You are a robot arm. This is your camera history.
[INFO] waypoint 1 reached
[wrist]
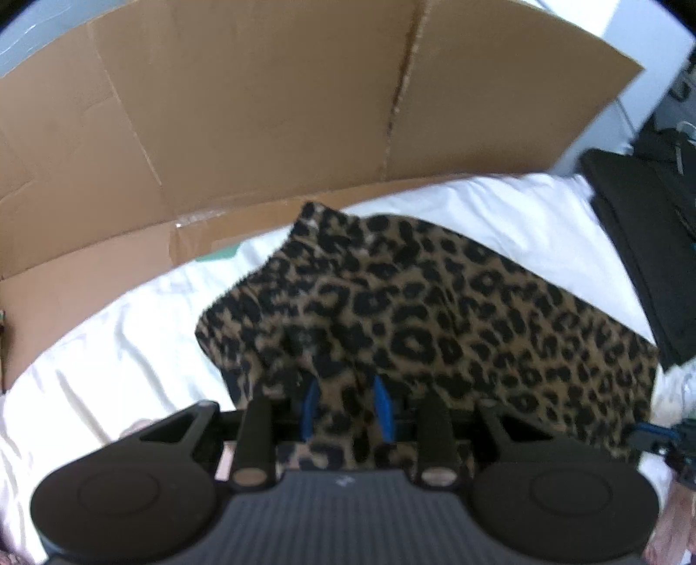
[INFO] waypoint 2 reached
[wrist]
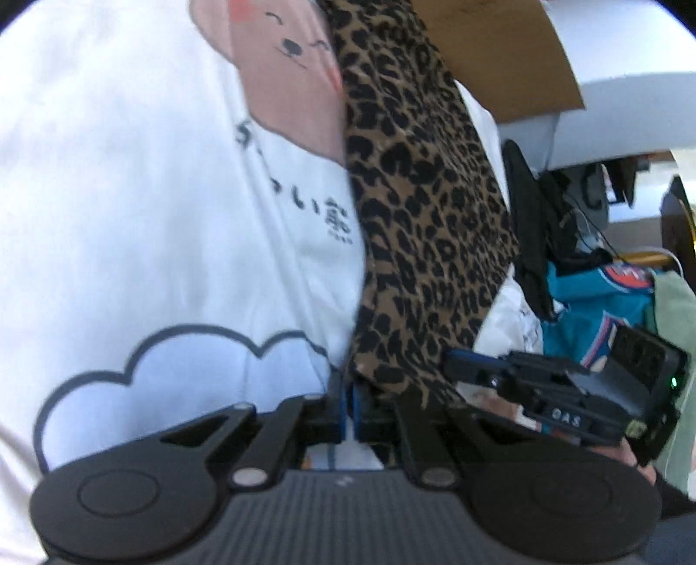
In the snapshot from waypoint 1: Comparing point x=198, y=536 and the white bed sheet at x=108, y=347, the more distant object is the white bed sheet at x=108, y=347.
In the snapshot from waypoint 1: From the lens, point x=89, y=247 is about 255mm away.
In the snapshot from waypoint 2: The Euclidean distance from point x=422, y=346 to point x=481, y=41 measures 445mm.
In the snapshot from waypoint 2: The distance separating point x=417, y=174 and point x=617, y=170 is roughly 1046mm.
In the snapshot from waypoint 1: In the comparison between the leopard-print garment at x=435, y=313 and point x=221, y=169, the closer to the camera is the leopard-print garment at x=435, y=313.
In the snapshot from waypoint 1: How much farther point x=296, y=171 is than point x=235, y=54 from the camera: 117mm.
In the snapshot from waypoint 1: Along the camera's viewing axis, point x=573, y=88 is 204mm out.
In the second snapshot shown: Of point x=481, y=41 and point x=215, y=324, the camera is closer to point x=215, y=324.
